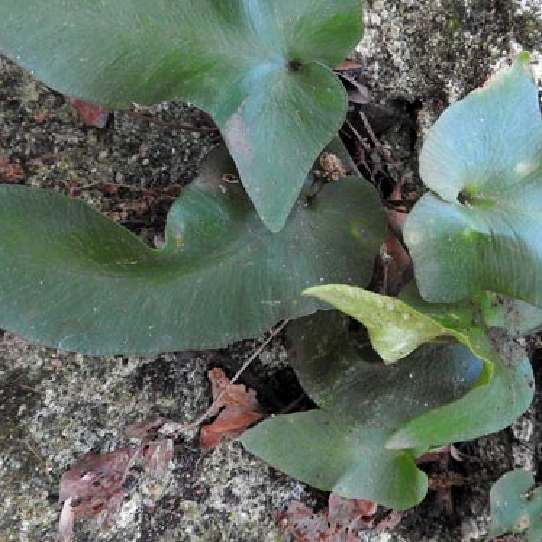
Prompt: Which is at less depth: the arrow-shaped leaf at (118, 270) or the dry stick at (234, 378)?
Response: I'd say the arrow-shaped leaf.

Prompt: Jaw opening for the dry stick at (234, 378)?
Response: I'd put it at 0.001 m.

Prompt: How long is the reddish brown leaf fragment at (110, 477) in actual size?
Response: close to 0.028 m

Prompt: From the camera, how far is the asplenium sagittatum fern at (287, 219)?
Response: Estimated at 0.146 m.

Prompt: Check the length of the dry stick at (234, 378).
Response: It comes to about 0.032 m.

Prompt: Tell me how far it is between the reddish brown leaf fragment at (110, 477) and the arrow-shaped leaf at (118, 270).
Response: It's about 0.044 m.

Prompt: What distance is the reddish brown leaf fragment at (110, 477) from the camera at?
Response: Close to 0.152 m.

